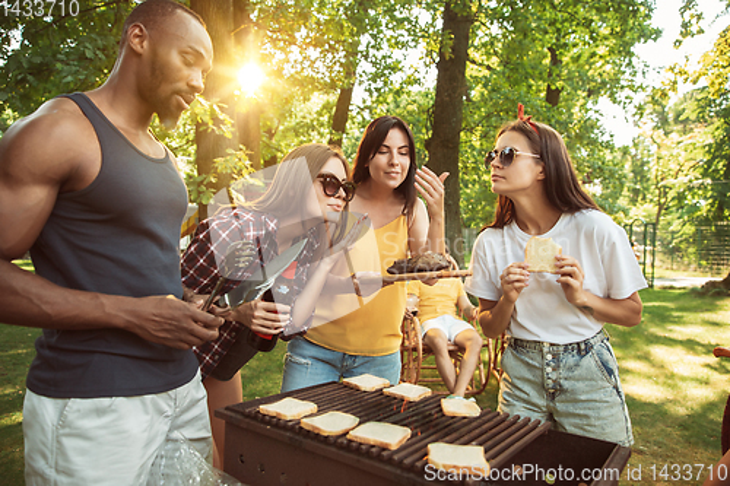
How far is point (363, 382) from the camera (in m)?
2.424
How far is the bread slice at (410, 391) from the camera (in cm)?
225.0
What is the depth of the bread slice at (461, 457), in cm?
152.4
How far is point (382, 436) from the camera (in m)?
1.701
